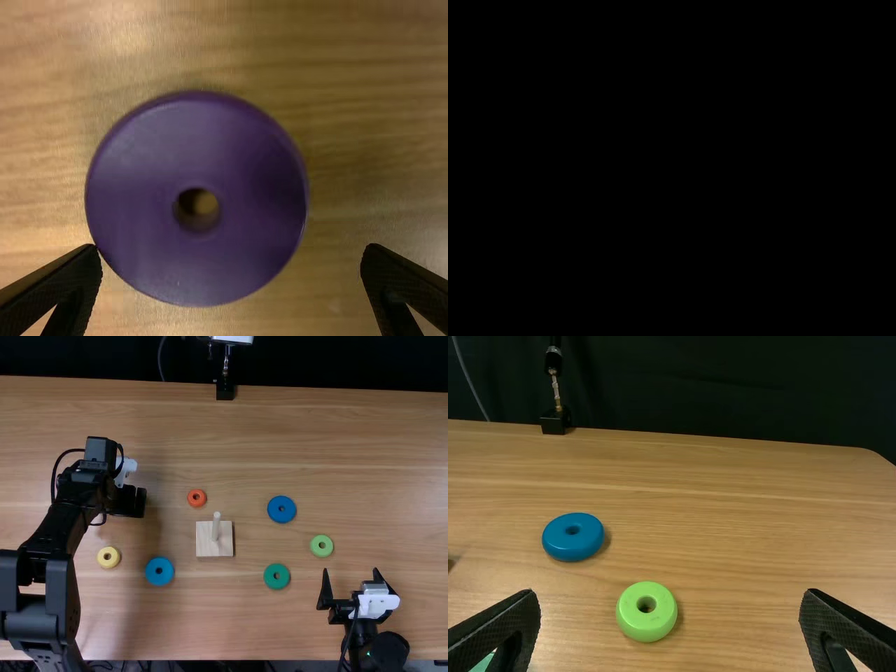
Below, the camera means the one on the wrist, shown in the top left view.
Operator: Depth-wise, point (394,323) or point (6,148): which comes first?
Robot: Point (394,323).
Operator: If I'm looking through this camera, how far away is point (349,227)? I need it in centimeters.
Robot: About 11.1 centimetres.
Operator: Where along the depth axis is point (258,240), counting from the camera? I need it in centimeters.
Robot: About 9.0 centimetres.
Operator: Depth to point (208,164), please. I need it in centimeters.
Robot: About 8.2 centimetres.
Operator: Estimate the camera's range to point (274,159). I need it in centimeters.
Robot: About 8.3 centimetres.
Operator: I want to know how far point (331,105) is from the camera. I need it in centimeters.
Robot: About 9.9 centimetres.
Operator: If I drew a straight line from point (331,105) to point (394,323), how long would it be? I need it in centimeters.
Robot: About 6.9 centimetres.
